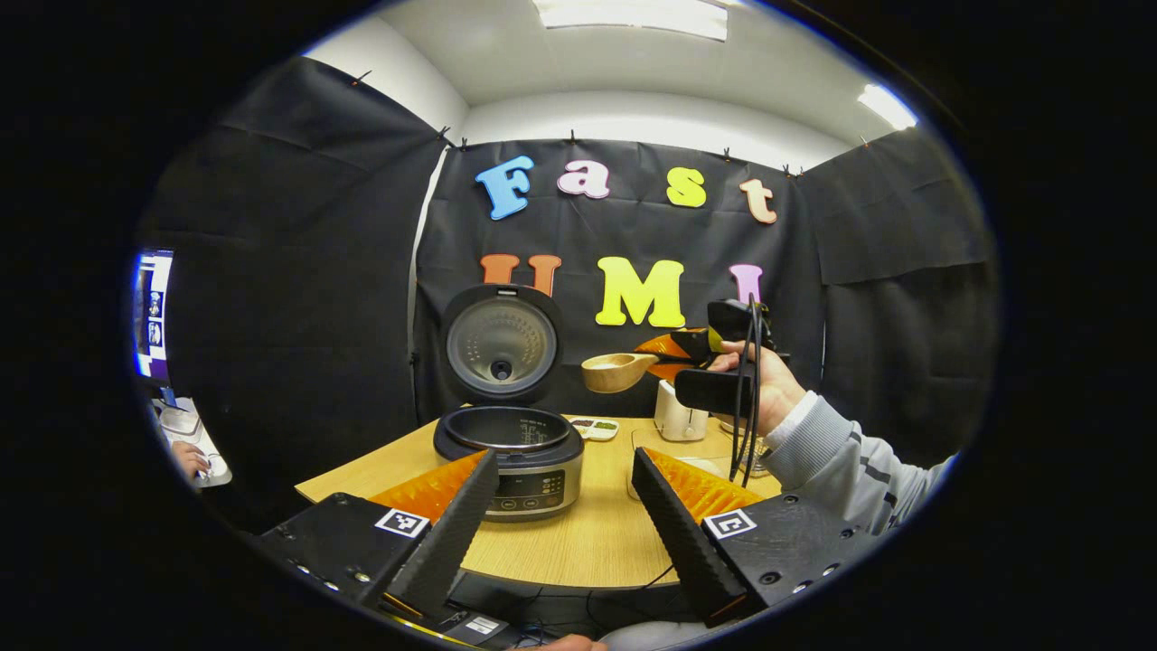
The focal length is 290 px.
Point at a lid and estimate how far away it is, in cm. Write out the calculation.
Pixel: (500, 317)
Edge pixels: (445, 344), (560, 344)
Apparent span = 560 − 445 = 115 px
Real span ≈ 20.8 cm
Distance from the camera = focal length × real span / apparent span = 290 × 20.8 / 115 = 52.5 cm
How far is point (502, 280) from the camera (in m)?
1.06
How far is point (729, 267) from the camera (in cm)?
102.9
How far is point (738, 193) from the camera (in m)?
1.02
